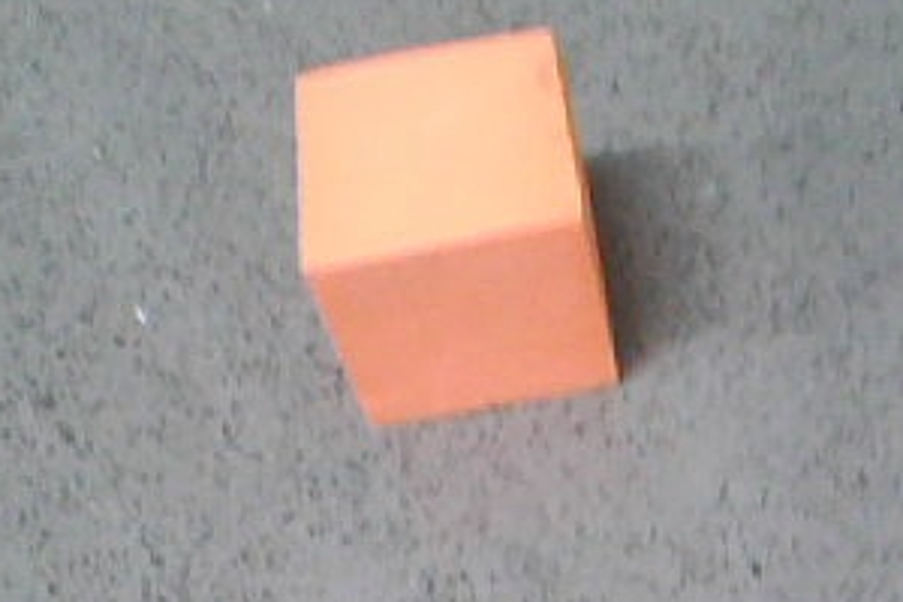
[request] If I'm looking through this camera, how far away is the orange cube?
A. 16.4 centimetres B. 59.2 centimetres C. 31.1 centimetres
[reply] C
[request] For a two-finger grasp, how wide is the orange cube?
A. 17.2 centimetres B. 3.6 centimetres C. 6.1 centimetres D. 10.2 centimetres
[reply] C
